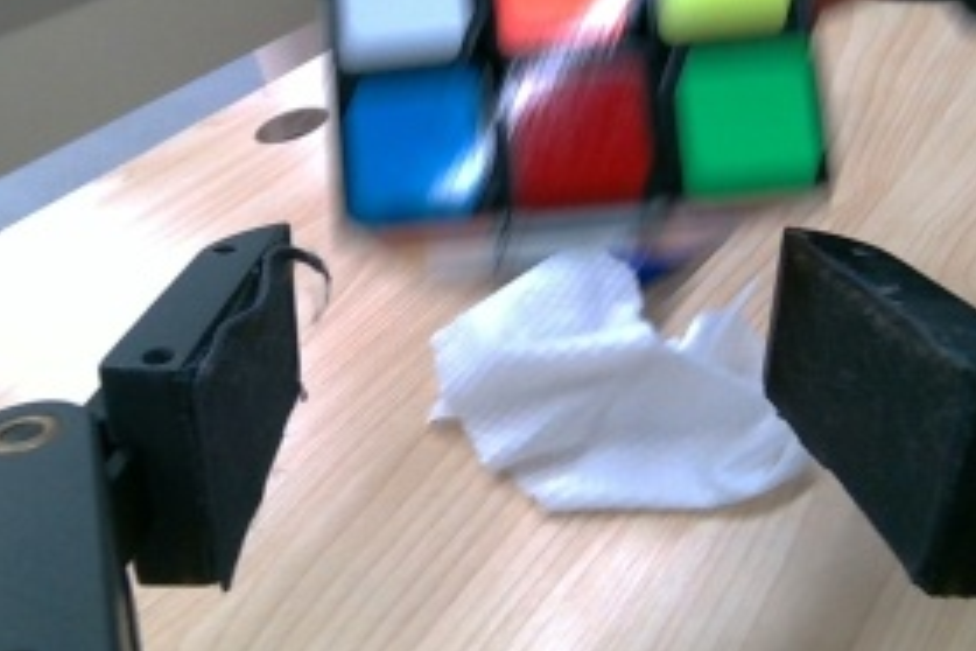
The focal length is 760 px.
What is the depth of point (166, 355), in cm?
7.5
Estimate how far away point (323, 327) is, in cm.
31.4
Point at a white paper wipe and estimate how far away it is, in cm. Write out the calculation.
Position in the image: (620, 414)
Endpoints: (620, 264), (620, 509)
Apparent size = 509 − 264 = 245 px
Real size ≈ 7.8 cm
Distance = focal length × real size ÷ apparent size = 760 × 7.8 ÷ 245 = 24.2 cm
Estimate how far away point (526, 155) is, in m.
0.096
